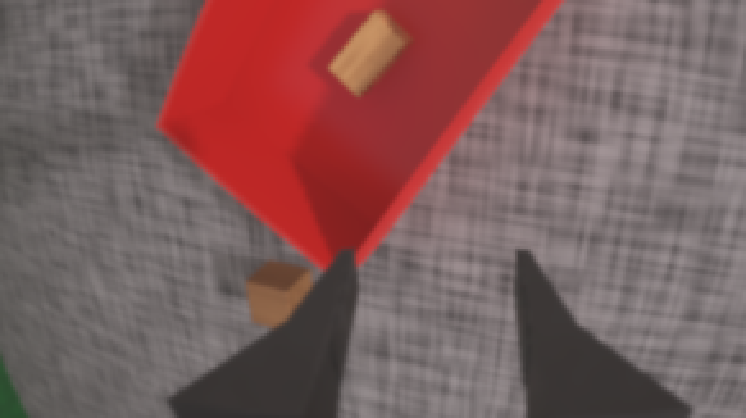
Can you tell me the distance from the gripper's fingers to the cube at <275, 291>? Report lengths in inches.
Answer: ~8.8 in
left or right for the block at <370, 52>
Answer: left
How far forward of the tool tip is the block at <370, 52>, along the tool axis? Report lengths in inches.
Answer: ~6.5 in
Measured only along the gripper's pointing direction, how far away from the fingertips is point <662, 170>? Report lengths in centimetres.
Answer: ~13.3 cm
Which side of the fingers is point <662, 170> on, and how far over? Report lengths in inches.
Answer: right 4.2 in
